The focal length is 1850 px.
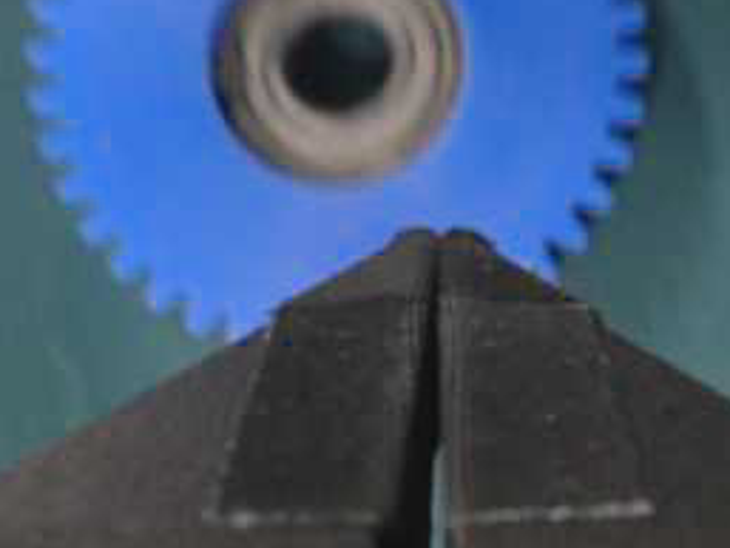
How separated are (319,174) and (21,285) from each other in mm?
50

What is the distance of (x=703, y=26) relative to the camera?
0.259 meters

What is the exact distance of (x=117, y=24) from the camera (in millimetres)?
252

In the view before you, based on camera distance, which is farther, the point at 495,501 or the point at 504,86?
the point at 504,86

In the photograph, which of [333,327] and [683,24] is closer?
[333,327]

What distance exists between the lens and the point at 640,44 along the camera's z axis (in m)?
0.259

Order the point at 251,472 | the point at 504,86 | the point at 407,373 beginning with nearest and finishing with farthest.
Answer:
the point at 251,472 → the point at 407,373 → the point at 504,86

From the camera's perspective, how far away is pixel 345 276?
13.9 centimetres

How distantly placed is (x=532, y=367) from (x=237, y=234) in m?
0.137

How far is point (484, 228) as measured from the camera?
0.246m

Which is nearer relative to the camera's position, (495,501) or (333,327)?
(495,501)

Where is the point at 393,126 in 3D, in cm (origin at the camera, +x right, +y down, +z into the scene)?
(0.4, -2.0, 25.2)

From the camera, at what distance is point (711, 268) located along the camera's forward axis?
260 mm

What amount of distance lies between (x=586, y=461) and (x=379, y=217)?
15.0 cm

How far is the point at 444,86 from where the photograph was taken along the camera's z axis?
250mm

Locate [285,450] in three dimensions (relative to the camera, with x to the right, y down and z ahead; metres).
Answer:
(-0.004, 0.010, 0.102)

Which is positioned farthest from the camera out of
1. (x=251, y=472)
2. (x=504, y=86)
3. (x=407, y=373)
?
(x=504, y=86)

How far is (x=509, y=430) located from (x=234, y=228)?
147 millimetres

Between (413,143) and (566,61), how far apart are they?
24 millimetres

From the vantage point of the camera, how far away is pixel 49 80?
0.269 m

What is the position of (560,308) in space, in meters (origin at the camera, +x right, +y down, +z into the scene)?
(0.014, 0.002, 0.129)

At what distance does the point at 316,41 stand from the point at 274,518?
172 mm

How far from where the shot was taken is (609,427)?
0.104m
